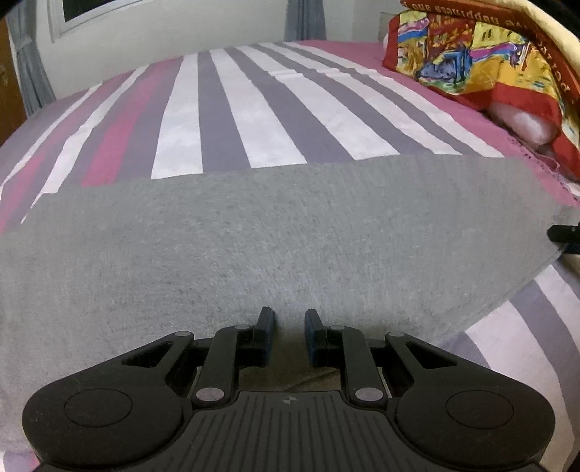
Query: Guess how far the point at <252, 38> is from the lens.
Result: 136 cm
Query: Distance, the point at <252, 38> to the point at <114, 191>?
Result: 178 cm
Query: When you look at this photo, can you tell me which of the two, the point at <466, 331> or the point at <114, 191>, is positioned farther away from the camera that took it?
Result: the point at <114, 191>
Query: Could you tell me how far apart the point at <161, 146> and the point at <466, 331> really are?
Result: 36 cm
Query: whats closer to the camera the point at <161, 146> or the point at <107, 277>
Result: the point at <107, 277>
